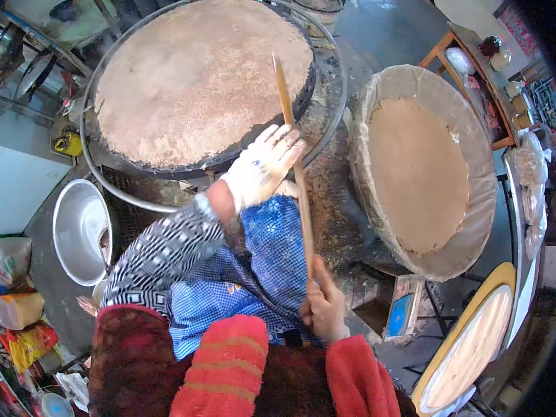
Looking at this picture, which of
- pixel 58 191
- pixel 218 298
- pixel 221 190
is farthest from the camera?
pixel 58 191

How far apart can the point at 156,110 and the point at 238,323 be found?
47.8 cm

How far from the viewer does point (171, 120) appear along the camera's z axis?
1.335 feet

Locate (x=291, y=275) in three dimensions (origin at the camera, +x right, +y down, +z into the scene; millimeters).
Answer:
(30, 140, 431)

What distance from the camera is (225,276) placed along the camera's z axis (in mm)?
495

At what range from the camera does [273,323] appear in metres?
0.38

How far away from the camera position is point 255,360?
0.16 meters

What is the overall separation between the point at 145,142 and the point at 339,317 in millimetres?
533

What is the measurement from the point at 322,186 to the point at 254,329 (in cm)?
82.5

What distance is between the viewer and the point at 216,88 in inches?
16.45

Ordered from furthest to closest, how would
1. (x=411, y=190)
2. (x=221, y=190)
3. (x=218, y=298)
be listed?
(x=411, y=190)
(x=218, y=298)
(x=221, y=190)

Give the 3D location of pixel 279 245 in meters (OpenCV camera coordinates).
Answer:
(0.003, 0.079, 0.452)

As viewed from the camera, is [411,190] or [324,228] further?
[324,228]

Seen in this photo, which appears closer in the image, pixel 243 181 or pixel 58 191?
pixel 243 181

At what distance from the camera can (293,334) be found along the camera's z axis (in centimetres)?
35.0

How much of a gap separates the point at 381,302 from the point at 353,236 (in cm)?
40.7

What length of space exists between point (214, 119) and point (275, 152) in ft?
0.58

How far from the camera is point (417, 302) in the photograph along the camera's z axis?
24.14 inches

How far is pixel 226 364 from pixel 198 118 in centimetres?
44.5

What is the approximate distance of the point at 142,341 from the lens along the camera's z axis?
6.43 inches

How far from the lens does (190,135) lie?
40.8 cm

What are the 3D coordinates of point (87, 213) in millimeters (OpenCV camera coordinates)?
(-835, 27, 665)
